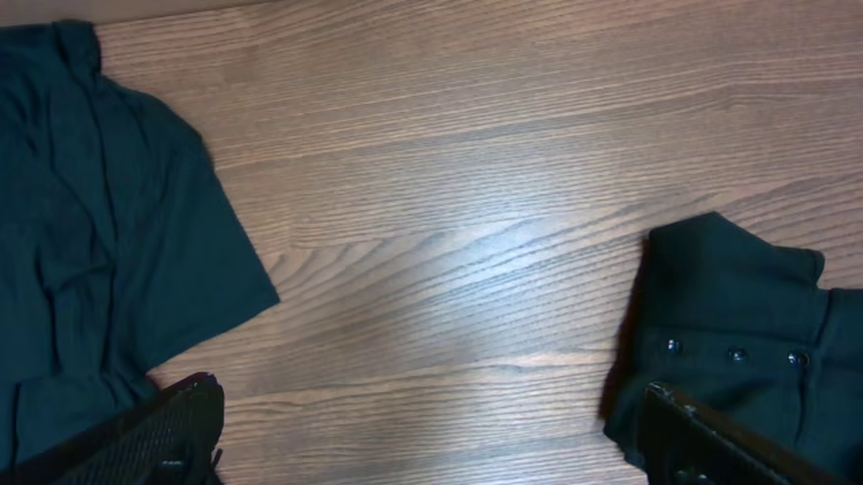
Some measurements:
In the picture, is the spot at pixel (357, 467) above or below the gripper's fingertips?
below
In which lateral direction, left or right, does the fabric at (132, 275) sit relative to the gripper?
left
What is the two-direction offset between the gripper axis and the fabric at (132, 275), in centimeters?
26.9cm left, 12.5cm down
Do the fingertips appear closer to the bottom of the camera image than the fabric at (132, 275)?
yes
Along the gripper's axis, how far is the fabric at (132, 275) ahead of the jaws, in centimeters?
26.5cm
